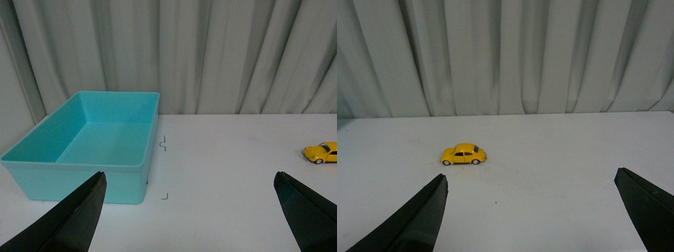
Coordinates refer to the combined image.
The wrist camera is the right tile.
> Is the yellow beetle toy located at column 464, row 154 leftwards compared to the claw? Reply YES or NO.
YES
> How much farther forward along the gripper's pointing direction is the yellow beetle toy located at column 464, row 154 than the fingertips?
The yellow beetle toy located at column 464, row 154: 304 mm.
